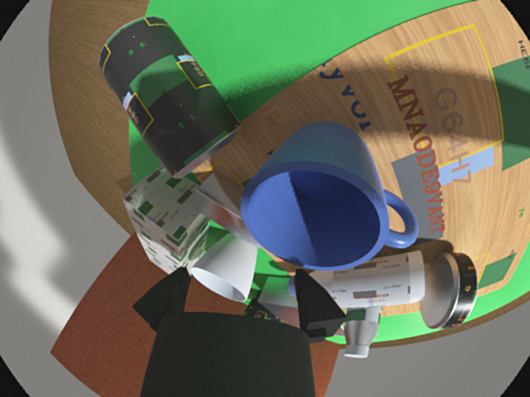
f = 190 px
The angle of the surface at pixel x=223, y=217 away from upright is 90°.
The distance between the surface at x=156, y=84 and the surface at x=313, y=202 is 15 cm.
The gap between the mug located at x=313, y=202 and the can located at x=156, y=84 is 3 cm.
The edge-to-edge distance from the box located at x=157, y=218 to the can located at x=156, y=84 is 6 cm.
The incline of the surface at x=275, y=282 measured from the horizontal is 90°.
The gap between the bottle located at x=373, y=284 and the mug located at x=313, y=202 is 7 cm.
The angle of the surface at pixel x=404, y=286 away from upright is 44°.
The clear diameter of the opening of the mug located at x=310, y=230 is 7 cm.
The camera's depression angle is 44°.
